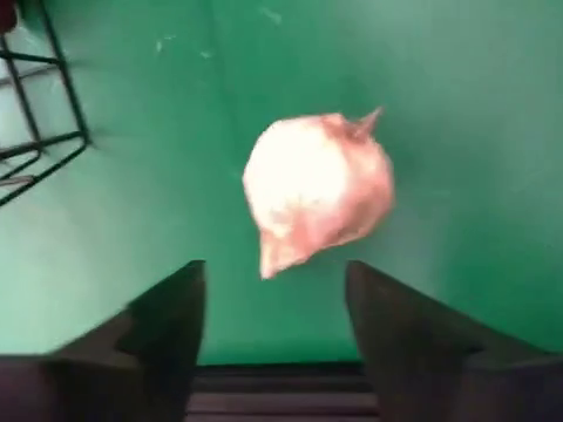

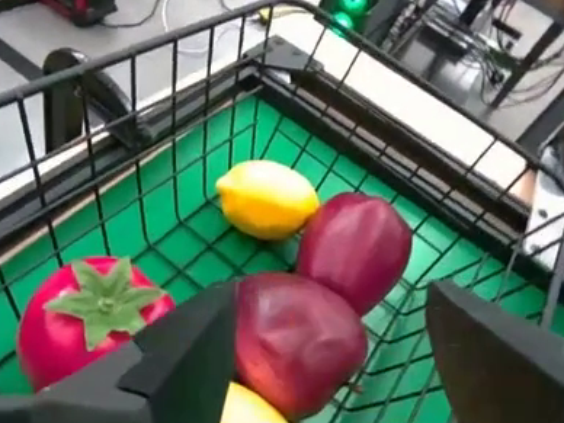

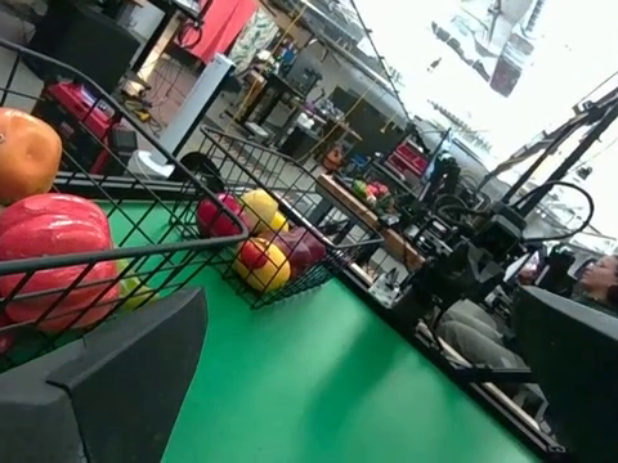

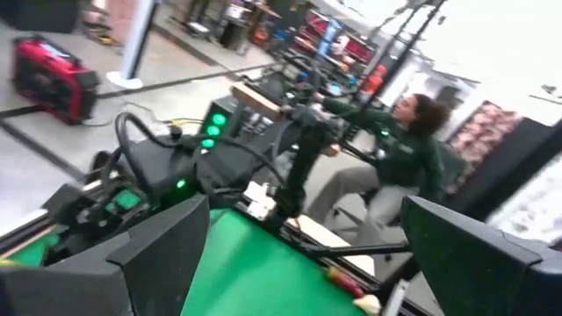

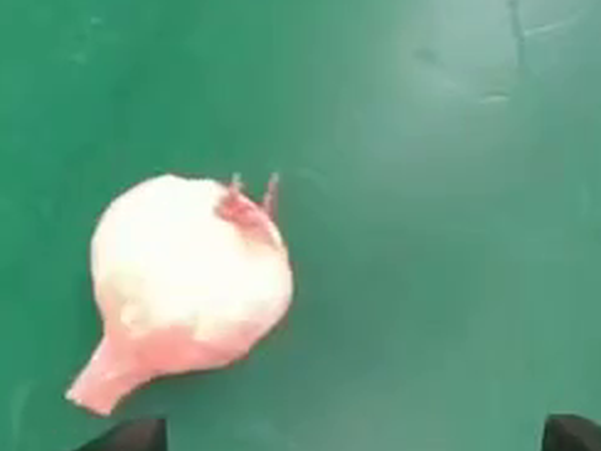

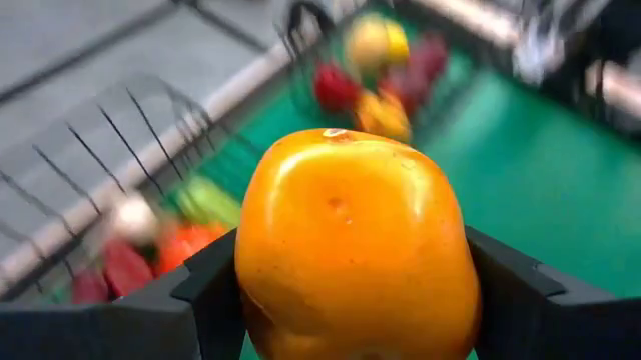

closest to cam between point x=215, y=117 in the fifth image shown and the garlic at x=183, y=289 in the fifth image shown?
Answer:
The garlic at x=183, y=289 in the fifth image shown
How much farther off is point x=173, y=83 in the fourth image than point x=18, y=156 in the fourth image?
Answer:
Approx. 177.1 cm
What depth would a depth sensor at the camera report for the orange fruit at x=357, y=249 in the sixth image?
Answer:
Approx. 6.7 cm
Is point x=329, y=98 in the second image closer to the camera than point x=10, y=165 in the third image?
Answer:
No
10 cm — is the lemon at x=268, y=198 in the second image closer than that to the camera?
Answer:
No
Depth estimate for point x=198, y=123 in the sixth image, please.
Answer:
Approx. 41.2 cm
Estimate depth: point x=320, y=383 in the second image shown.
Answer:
Approx. 21.9 cm
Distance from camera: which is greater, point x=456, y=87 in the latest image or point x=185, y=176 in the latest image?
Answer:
Point x=456, y=87 in the latest image
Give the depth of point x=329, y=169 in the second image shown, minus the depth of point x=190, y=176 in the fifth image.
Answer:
14.6 cm
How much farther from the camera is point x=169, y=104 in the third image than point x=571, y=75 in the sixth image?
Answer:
381.0 cm
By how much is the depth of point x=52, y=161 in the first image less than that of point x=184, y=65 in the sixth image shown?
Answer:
138.6 cm
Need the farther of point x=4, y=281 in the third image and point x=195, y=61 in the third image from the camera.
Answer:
Point x=195, y=61 in the third image
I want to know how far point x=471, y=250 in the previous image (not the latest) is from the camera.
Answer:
Approx. 20.7 cm
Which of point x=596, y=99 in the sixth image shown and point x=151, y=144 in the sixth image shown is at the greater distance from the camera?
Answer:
Point x=596, y=99 in the sixth image shown
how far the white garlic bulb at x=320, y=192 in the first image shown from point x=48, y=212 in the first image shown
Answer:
Approx. 14.0 cm
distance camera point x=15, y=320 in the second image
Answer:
Approx. 24.4 cm
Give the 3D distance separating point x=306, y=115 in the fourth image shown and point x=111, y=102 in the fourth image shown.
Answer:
Approx. 248.8 cm
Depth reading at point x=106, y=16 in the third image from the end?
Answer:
Approx. 378.8 cm
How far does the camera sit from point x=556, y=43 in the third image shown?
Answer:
Approx. 371.5 cm
